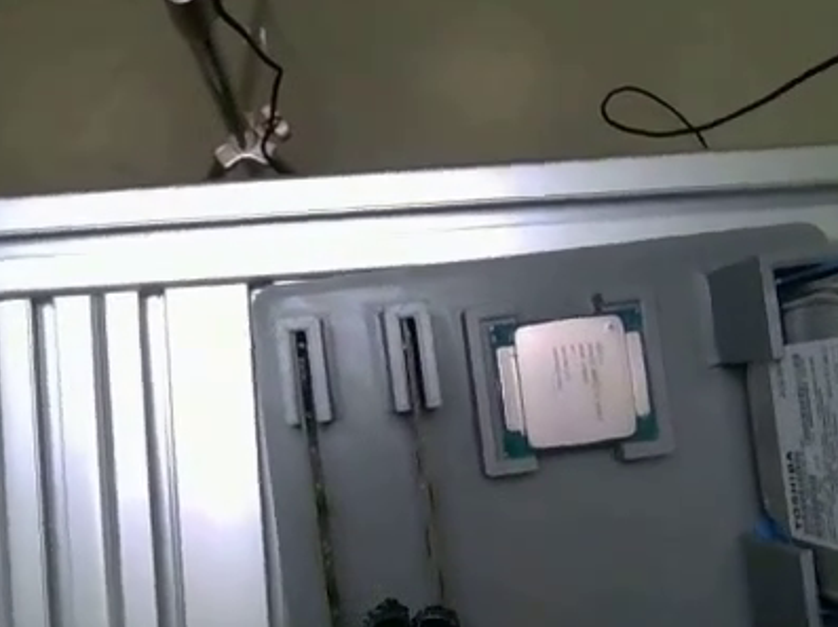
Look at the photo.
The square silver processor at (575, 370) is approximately 4 cm in width.
